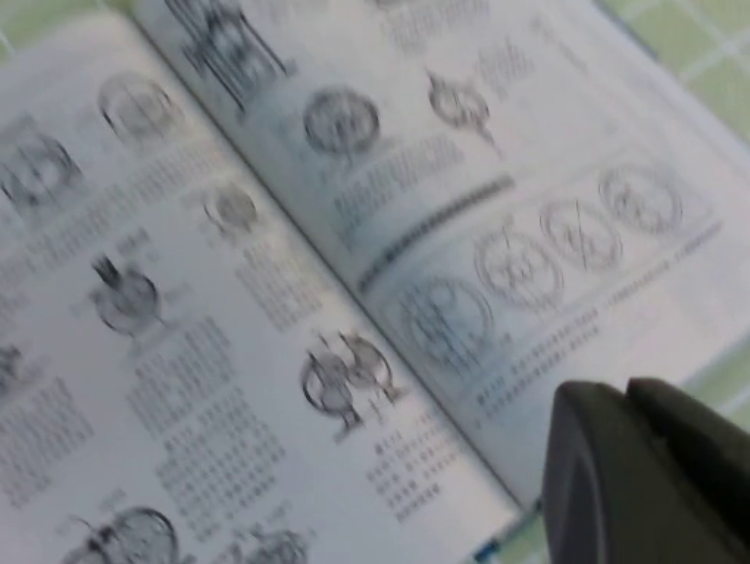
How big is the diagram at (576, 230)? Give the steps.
Real size ≈ 3.6 cm
Edges: (548, 203), (614, 268)
Apparent size = sqrt((614 - 548)^2 + (268 - 203)^2) = 93 px
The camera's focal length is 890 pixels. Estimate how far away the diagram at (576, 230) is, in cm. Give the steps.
Distance = focal length * real size / apparent size = 890 * 3.6 / 93 = 34.5 cm
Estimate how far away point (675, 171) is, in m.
0.39
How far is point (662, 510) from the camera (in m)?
0.08
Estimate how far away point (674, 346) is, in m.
0.34
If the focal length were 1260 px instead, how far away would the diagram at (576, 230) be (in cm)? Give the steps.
Distance = focal length * real size / apparent size = 1260 * 3.6 / 93 = 48.8 cm
